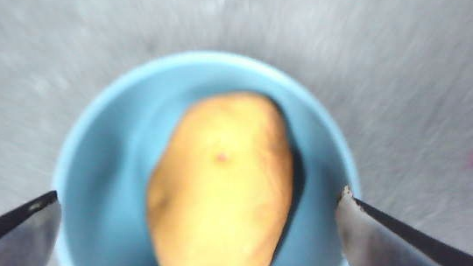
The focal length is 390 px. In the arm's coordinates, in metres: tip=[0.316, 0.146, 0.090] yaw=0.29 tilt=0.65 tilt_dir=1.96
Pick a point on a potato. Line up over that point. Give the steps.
Potato: pixel (220, 193)
Going straight down, the gripper lands at: (203, 206)
Error right in the image ~ 0.007 m
Error up in the image ~ 0.004 m
Image right, in the arm's axes = (cos(yaw), sin(yaw)) = (cos(0.29), sin(0.29)) = (0.958, 0.286)
Image up, in the arm's axes = (-sin(yaw), cos(yaw)) = (-0.286, 0.958)
Move = error right * image right + error up * image up = 0.007 * (0.958, 0.286) + 0.004 * (-0.286, 0.958) = (0.006, 0.006) m
Target = tip + move = (0.316, 0.146) + (0.006, 0.006) = (0.322, 0.152) m
Length of the move = sqrt(0.006**2 + 0.006**2) = 0.008 m
Lined up before the move (within 0.02 m)? 0.008 < 0.02, so yes
